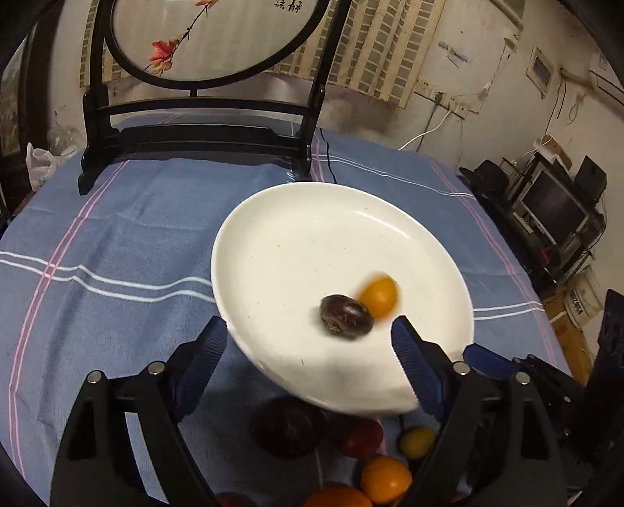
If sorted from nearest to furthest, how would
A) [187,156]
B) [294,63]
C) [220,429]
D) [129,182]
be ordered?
[220,429]
[129,182]
[187,156]
[294,63]

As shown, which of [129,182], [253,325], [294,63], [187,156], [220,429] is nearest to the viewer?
[220,429]

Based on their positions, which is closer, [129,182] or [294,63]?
[129,182]

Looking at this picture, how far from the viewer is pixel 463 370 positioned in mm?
66

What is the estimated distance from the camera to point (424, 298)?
236mm

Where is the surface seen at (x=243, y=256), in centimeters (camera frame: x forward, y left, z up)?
(20.4, 5.7, 0.0)

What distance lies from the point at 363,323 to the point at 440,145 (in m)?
1.220

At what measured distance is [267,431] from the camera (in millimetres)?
112

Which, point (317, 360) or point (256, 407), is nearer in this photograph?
point (256, 407)

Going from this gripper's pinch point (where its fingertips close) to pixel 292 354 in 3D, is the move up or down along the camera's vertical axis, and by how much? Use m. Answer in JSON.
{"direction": "down", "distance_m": 0.036}

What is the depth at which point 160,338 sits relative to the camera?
0.145m

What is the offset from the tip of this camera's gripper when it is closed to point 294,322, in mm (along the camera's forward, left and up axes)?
(54, 11, -17)

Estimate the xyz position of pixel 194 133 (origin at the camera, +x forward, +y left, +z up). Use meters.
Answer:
(0.283, 0.163, 0.177)

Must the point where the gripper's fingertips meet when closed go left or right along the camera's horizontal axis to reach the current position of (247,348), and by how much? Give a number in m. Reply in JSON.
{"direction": "left", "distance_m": 0.035}

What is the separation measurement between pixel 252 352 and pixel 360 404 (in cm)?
7.4

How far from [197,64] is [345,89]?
2.686ft

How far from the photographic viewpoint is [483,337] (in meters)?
0.221

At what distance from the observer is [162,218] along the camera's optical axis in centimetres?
22.9

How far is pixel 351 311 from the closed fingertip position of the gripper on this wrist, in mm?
41

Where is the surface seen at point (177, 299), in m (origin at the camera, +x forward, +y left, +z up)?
(0.165, 0.102, -0.033)

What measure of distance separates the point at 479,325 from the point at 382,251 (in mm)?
159

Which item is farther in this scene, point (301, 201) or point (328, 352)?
point (301, 201)

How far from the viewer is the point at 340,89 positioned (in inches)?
32.32

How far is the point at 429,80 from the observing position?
2.508 ft

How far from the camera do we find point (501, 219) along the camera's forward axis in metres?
0.840

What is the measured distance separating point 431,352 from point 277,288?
14.4cm

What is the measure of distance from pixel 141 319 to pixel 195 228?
4.54 inches
